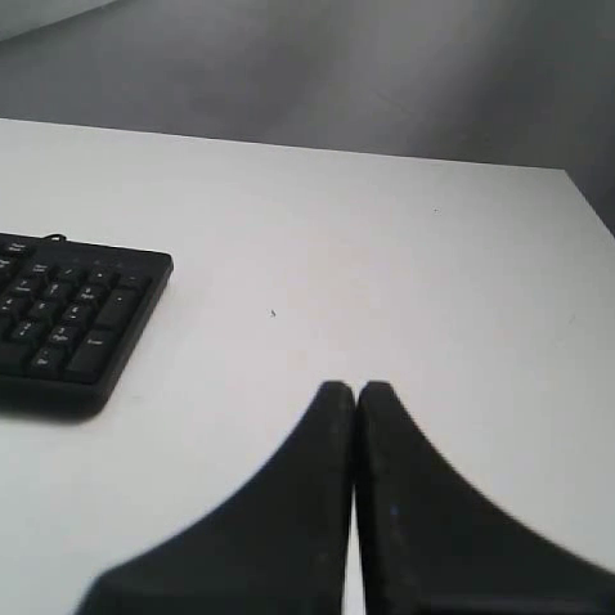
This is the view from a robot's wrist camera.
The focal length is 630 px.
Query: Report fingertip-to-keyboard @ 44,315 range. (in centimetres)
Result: It's 29.5 cm.
